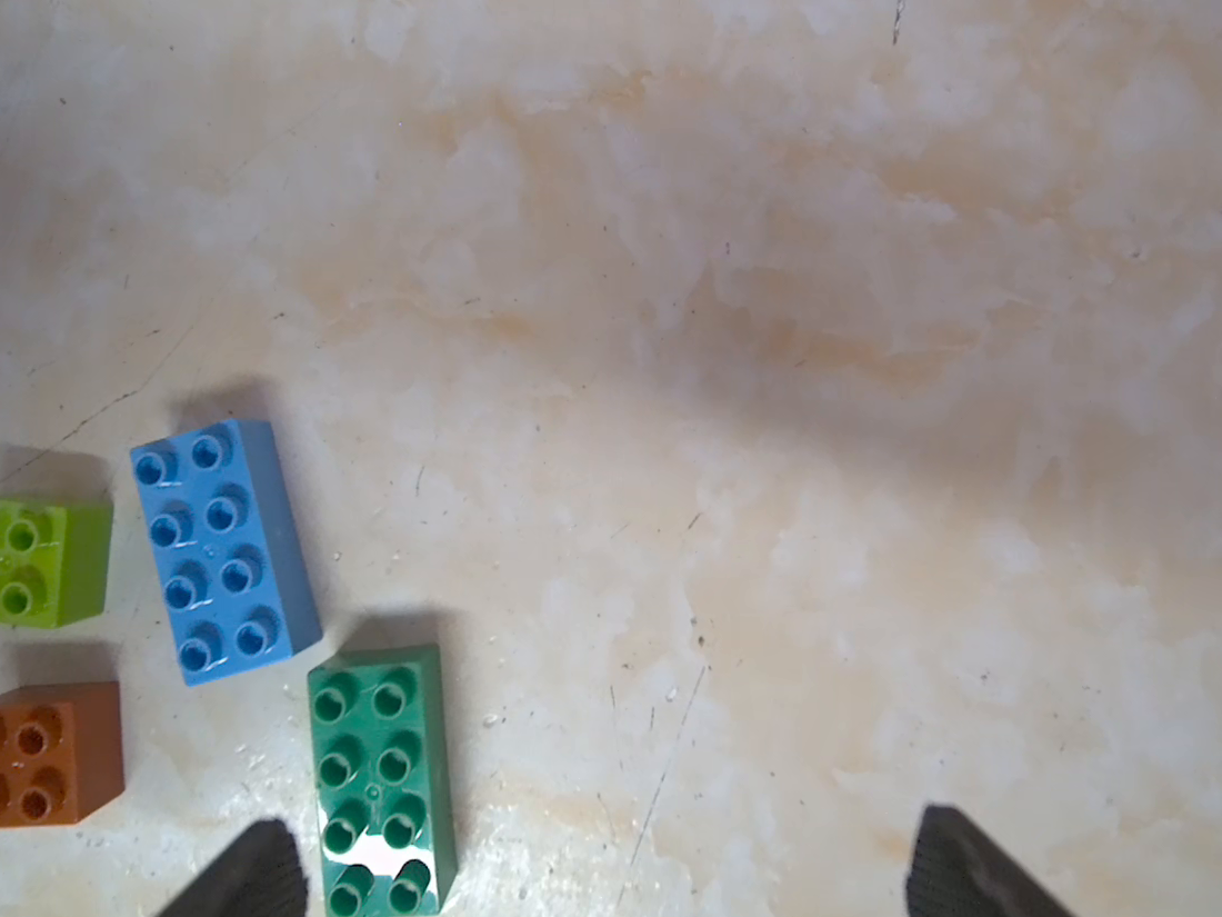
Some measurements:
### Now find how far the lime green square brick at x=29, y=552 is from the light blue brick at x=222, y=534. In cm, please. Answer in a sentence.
The distance of the light blue brick at x=222, y=534 from the lime green square brick at x=29, y=552 is about 5 centimetres.

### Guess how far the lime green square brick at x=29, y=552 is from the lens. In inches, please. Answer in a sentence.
The camera is separated from the lime green square brick at x=29, y=552 by 8 inches.

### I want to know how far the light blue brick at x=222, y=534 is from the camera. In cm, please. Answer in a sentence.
In camera coordinates, the light blue brick at x=222, y=534 has a depth of 20 centimetres.

